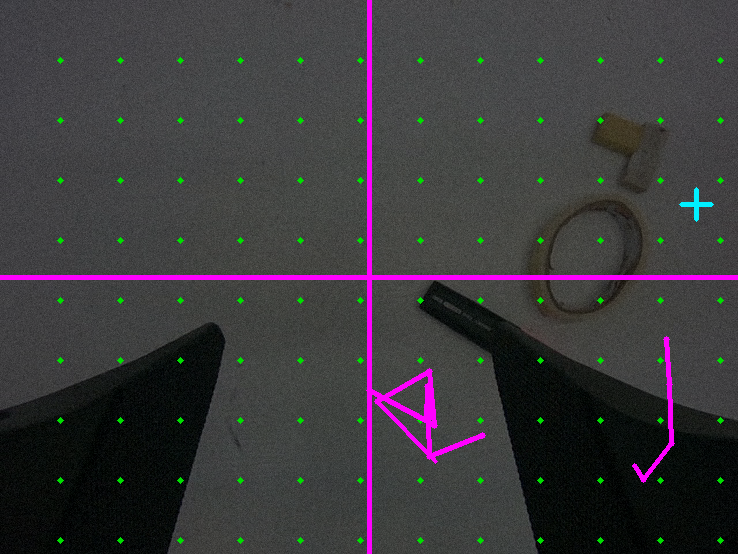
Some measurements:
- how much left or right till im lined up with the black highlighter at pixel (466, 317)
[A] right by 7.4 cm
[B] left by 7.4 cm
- A
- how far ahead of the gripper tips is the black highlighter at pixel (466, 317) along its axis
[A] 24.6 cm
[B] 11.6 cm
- B
